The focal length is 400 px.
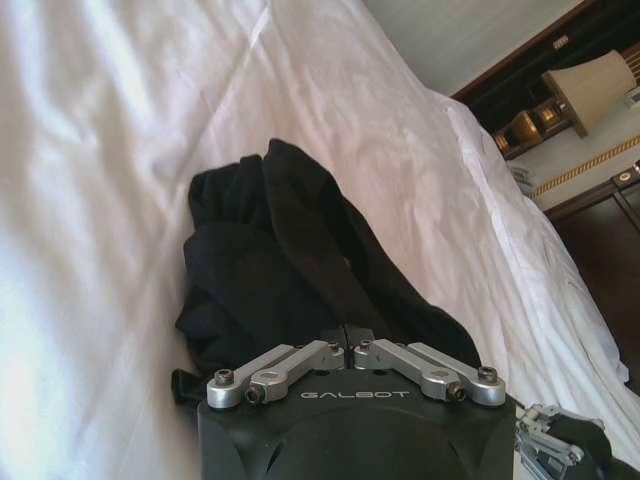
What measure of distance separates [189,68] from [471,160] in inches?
45.62

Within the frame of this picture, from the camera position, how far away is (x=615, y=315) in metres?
1.691

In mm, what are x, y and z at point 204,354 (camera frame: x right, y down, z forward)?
(-71, 66, 240)

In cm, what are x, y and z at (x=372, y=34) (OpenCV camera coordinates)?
(14.6, -60.6, 112.4)

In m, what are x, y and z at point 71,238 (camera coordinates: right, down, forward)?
(-0.142, -0.004, 0.222)

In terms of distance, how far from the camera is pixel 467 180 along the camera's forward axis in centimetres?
115.9

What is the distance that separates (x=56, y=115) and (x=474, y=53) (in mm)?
3696

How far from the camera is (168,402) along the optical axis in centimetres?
21.6

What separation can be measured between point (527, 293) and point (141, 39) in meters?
0.935

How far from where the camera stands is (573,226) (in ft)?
6.671

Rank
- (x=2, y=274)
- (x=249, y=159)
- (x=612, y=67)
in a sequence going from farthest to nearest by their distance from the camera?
(x=612, y=67) > (x=249, y=159) > (x=2, y=274)

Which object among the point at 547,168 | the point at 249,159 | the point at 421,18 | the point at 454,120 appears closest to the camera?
the point at 249,159

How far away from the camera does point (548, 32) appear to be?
9.979 ft

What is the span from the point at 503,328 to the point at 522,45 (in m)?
3.258

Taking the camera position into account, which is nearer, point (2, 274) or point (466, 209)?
point (2, 274)

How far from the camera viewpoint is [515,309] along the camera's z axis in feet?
2.865

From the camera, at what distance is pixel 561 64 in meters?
3.048

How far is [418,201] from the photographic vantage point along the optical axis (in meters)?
0.733

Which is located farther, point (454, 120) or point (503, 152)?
point (503, 152)

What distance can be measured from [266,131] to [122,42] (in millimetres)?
152

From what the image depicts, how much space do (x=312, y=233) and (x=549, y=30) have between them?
12.064 ft

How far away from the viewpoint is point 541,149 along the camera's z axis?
8.194ft

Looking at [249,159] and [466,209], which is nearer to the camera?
[249,159]
